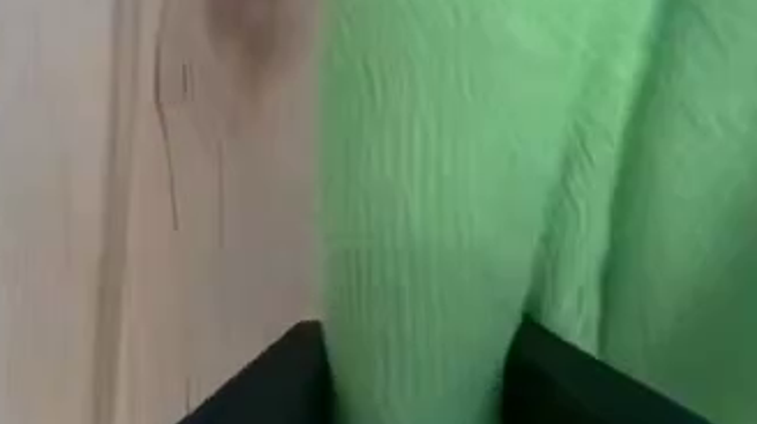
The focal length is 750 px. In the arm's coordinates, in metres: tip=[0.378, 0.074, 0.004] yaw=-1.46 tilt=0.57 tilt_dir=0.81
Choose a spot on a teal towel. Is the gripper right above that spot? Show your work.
Teal towel: at (684, 26)
Spot straight below the gripper: (411, 351)
Offset right in the image: about 0.038 m
Offset up in the image: about 0.044 m
Image right, in the arm's axes = (cos(yaw), sin(yaw)) = (cos(-1.46), sin(-1.46)) = (0.111, -0.994)
Image up, in the arm's axes = (-sin(yaw), cos(yaw)) = (0.994, 0.111)
Move = offset right * image right + offset up * image up = 0.038 * (0.111, -0.994) + 0.044 * (0.994, 0.111) = (0.048, -0.033) m
Goal = tip + move = (0.378, 0.074) + (0.048, -0.033) = (0.426, 0.041) m
Distance to move = sqrt(0.048^2 + (-0.033)^2) = 0.058 m
Lined up (within 0.02 m)? 0.058 >= 0.02, so no
